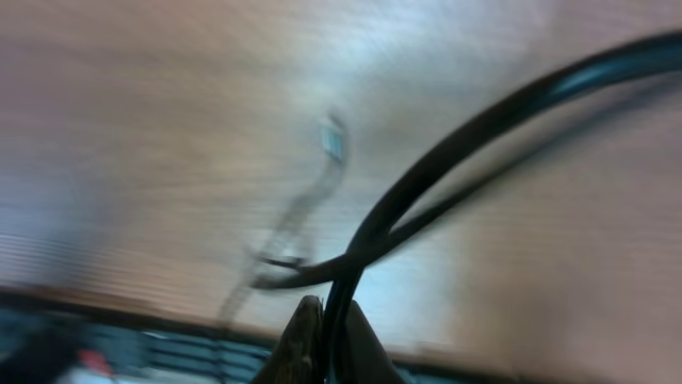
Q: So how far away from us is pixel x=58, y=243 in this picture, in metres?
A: around 0.387m
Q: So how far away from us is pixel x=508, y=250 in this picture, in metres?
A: around 0.327m
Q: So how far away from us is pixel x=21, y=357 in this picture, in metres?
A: around 0.348m
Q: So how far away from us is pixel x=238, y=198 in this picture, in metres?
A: around 0.342m
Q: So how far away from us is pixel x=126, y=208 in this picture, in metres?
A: around 0.361m
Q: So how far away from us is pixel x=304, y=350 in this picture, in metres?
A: around 0.065m
